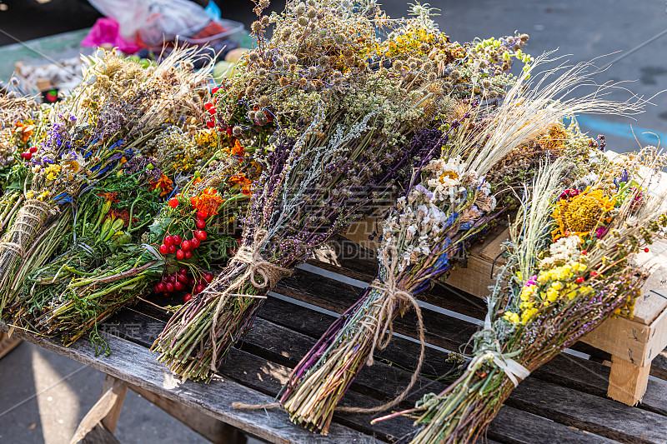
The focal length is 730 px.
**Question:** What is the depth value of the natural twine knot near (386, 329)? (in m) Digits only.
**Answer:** 0.765

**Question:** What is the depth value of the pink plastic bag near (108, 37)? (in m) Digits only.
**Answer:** 1.856

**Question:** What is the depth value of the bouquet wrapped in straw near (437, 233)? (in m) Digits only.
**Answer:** 0.759

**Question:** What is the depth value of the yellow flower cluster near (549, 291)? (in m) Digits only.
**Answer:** 0.688

